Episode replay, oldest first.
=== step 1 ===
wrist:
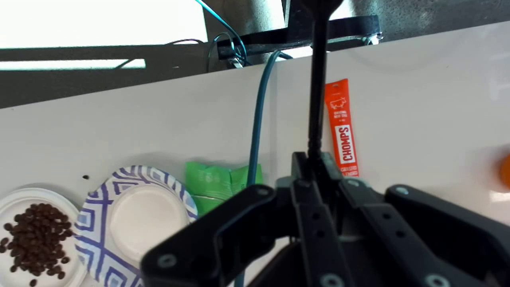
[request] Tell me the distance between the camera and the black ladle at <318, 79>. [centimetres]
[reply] 14.1
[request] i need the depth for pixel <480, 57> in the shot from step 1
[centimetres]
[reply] 35.4
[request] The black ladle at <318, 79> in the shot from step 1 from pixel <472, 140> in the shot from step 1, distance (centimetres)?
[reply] 31.1
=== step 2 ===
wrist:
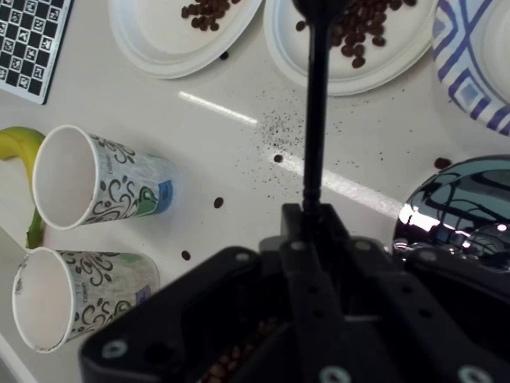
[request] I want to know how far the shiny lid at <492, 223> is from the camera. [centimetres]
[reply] 25.3
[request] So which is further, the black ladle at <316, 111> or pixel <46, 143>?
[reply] pixel <46, 143>
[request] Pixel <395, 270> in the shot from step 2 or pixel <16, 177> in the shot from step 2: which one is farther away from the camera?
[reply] pixel <16, 177> in the shot from step 2
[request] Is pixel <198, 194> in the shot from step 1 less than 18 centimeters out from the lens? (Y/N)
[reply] N
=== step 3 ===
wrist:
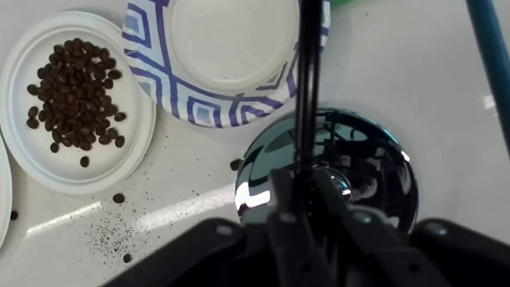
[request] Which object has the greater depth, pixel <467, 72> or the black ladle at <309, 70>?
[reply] pixel <467, 72>
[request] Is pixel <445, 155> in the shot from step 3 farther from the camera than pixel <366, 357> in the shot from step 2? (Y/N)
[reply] Y
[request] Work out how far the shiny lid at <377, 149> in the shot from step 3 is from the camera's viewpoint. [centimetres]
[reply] 31.3
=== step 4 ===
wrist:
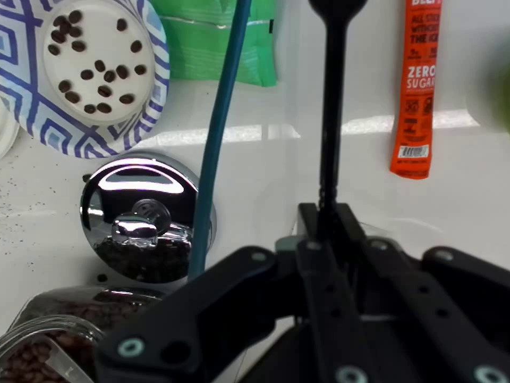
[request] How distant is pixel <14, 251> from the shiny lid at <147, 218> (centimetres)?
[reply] 16.6
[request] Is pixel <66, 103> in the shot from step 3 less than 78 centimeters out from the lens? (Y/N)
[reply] Y
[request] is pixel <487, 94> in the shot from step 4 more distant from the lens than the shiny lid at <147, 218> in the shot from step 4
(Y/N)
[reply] N
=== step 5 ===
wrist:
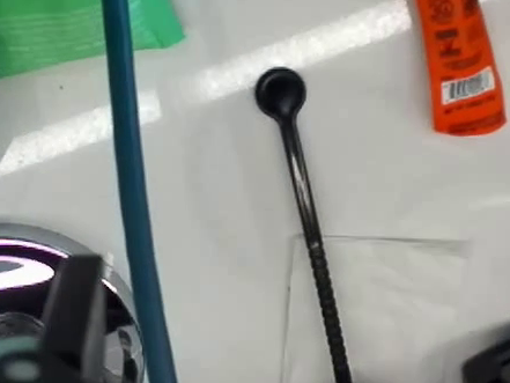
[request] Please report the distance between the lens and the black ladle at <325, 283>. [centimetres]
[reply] 39.7
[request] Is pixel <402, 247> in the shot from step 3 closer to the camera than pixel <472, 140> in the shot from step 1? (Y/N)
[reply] Y
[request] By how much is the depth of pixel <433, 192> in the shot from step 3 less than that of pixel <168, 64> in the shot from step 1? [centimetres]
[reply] 95.1
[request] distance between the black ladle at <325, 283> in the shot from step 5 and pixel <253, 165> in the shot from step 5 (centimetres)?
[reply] 6.5
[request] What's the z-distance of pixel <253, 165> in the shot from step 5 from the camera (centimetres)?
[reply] 38.2
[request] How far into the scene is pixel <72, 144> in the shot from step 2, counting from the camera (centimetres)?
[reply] 33.2
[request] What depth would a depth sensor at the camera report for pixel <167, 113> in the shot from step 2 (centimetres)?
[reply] 40.7
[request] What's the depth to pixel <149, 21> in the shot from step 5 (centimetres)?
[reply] 34.4
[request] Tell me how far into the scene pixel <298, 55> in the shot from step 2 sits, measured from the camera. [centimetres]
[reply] 33.5
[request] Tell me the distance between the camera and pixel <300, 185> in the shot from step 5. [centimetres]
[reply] 38.2
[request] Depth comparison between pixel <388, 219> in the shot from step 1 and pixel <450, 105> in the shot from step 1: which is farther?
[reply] pixel <450, 105> in the shot from step 1
